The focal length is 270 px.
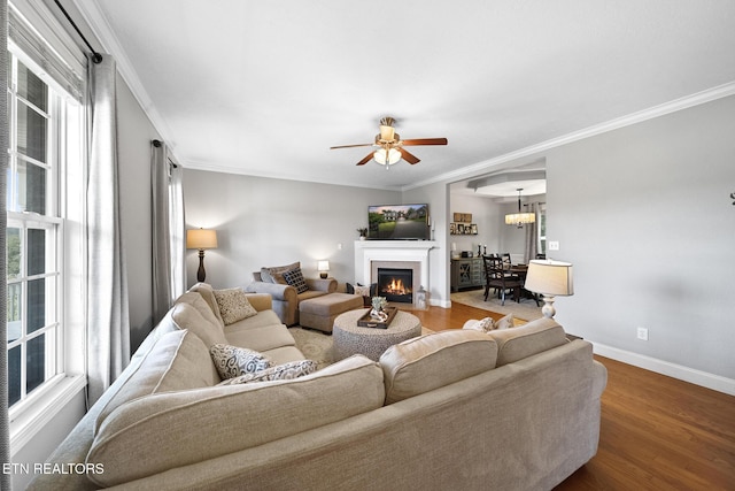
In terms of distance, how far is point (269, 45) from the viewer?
1751mm

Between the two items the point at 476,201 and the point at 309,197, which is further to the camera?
the point at 476,201

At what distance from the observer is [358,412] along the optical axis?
0.87m

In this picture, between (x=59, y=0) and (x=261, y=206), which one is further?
(x=261, y=206)

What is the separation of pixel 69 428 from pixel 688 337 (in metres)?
4.54

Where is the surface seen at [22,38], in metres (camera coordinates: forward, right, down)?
(1.08, -1.38, -0.83)

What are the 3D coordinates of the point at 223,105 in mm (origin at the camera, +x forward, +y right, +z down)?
(2531, -1344, -1306)

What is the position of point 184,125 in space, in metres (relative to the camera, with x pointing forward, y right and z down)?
(2.98, -2.01, -1.31)

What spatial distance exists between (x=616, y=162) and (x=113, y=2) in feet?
14.1

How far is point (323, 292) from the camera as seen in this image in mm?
4422

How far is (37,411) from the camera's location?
3.76 feet

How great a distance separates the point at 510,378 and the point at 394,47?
199cm

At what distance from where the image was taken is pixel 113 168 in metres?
1.52

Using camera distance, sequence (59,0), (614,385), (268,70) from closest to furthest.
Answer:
(59,0) → (268,70) → (614,385)

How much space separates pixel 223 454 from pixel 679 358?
3.78 meters

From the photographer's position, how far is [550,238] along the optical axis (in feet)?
11.5

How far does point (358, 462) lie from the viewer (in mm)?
773

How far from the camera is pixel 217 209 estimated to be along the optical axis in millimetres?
4500

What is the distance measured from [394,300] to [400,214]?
5.83 ft

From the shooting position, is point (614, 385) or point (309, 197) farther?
point (309, 197)

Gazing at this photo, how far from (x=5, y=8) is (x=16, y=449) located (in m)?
1.45

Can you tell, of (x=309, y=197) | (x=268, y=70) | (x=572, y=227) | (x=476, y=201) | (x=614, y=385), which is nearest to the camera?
(x=268, y=70)

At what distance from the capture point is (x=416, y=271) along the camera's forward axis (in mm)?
5410
